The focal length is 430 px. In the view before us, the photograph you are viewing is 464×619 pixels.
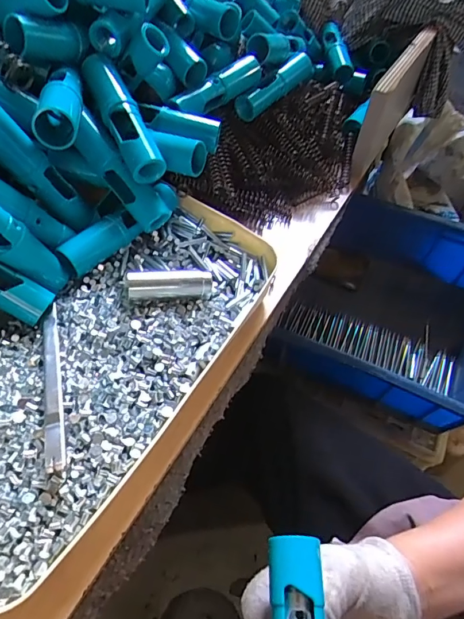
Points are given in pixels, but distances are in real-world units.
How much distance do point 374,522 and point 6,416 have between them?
1.198 feet

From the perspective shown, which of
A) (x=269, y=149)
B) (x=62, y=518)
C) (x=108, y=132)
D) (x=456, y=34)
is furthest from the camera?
(x=456, y=34)

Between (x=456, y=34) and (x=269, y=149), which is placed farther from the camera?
(x=456, y=34)

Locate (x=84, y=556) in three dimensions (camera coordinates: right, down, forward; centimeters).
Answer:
(-9.3, 15.5, 26.9)

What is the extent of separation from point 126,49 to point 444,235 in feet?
1.747

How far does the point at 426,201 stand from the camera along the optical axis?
3.464 ft

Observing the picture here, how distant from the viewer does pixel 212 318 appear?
0.349 metres

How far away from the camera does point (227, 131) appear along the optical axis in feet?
1.528

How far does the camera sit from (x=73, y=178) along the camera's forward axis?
0.386m

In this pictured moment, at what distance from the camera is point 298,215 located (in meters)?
0.499

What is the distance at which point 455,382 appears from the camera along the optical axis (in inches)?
26.69

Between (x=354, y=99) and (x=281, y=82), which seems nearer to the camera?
(x=281, y=82)

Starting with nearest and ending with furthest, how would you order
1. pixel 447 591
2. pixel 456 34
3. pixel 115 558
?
pixel 115 558
pixel 447 591
pixel 456 34

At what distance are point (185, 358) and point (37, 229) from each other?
160 mm

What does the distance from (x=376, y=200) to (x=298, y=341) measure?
0.279 m

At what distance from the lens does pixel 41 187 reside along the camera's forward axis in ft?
1.134

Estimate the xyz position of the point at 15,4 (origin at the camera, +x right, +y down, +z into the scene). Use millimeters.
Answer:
(-174, -246, 346)

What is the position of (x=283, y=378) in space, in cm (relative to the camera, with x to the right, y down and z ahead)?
(8.3, 10.9, 68.3)

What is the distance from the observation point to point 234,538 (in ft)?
2.620

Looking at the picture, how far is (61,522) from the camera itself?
0.787 ft

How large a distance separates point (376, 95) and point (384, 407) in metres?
0.450

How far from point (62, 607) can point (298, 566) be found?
0.143 metres

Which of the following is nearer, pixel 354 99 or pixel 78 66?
pixel 78 66
